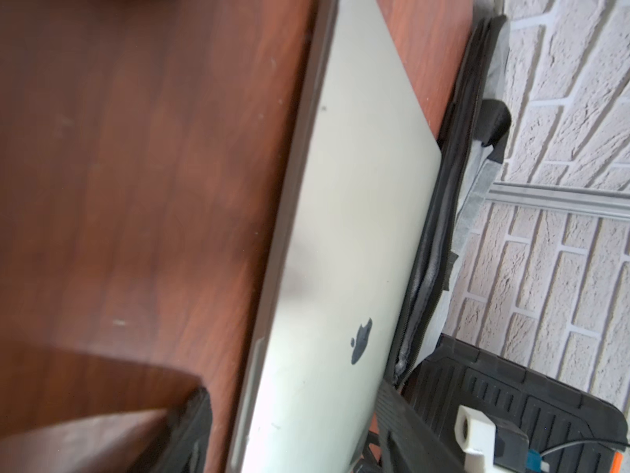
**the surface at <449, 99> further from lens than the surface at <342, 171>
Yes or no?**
yes

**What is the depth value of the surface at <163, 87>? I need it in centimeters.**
5.9

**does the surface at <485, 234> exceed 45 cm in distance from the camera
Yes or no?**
yes

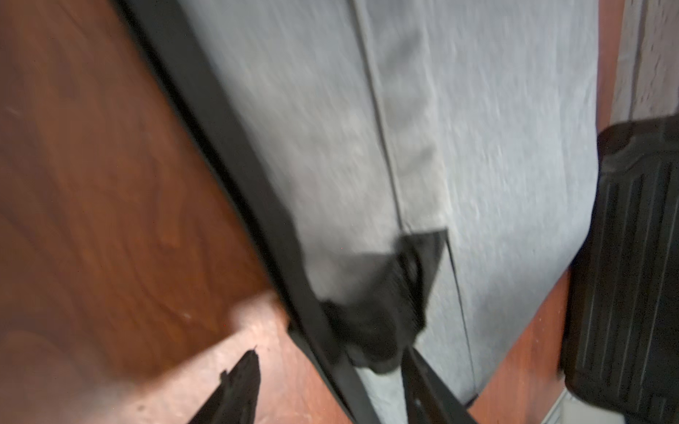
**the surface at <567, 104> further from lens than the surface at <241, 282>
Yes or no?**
yes

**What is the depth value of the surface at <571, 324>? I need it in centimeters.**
34.6

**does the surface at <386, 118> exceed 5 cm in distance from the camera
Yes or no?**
yes

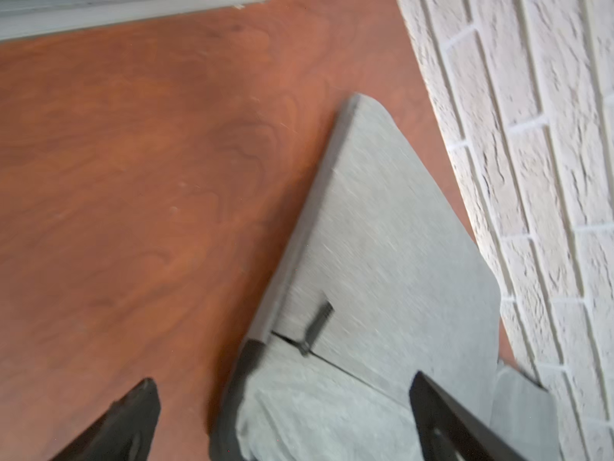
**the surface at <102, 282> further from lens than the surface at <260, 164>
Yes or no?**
no

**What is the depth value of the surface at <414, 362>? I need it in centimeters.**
24.9

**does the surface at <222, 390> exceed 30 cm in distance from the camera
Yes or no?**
no

